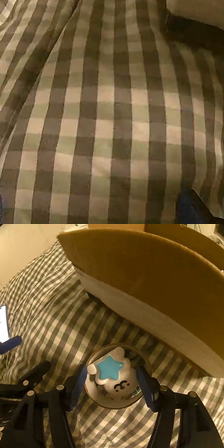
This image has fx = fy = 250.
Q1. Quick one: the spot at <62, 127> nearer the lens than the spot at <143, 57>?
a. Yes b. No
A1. a. Yes

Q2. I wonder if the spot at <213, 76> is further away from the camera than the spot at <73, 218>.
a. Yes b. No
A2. a. Yes

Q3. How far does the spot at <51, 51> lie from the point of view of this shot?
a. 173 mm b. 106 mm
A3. a. 173 mm

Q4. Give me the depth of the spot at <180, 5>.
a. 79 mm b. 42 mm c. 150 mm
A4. c. 150 mm

